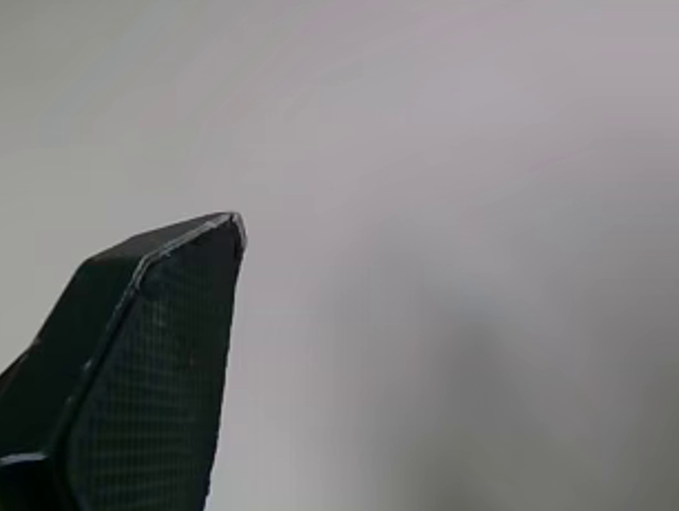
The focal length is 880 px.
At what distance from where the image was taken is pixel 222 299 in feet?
0.318

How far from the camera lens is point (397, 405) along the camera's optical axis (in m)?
0.160

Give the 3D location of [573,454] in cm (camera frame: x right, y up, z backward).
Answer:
(4.2, -3.6, -15.4)

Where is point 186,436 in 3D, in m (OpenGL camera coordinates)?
(-0.014, -0.017, -0.084)

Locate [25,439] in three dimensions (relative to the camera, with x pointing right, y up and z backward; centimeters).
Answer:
(-2.1, -1.3, -6.3)

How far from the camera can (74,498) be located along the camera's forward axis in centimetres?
6.4

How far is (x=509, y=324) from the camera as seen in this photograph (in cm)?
16.9

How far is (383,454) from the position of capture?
155mm

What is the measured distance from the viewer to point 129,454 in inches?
2.84

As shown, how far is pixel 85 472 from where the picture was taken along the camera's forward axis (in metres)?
0.065

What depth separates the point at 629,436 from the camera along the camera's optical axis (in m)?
0.153

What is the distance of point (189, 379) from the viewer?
85 millimetres
